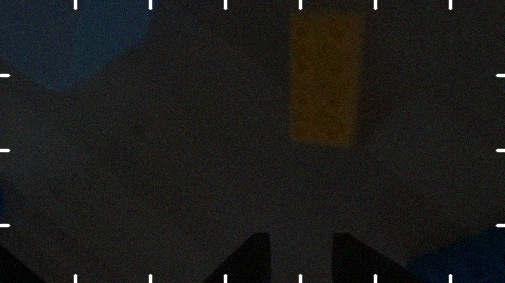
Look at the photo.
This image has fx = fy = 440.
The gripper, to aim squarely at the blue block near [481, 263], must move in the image down.
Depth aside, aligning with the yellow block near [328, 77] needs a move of 1.8 cm right and 2.7 cm up.
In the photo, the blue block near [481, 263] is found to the right of the gripper.
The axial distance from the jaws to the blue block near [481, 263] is 10.6 cm.
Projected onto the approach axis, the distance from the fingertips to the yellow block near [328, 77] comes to 11.8 cm.
